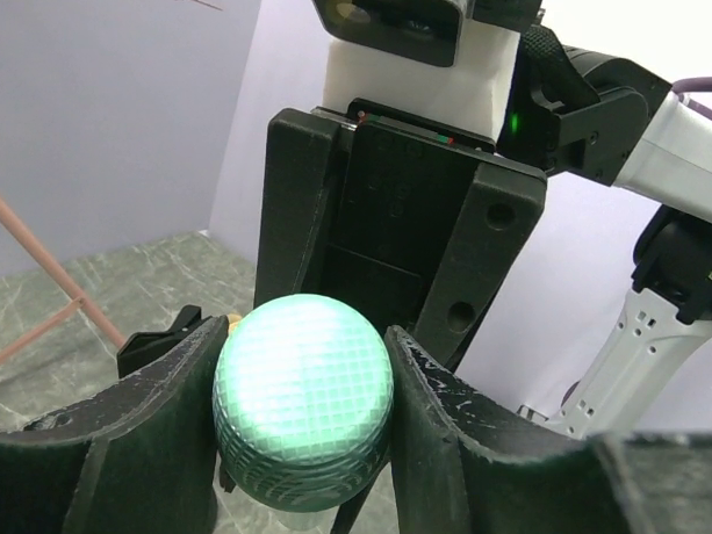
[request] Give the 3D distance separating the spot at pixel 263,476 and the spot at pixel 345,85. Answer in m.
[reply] 0.124
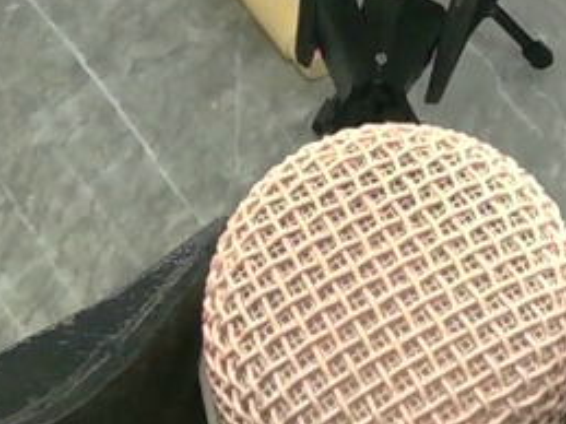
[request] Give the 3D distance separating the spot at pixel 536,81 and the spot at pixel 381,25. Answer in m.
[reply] 0.332
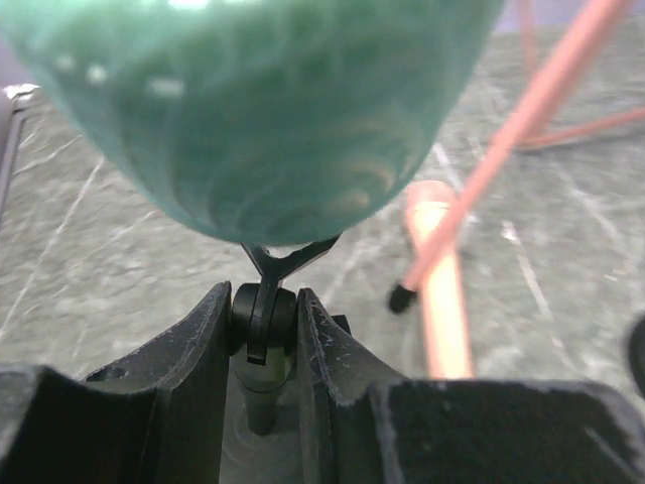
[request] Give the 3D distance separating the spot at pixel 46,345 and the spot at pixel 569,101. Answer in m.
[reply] 0.596
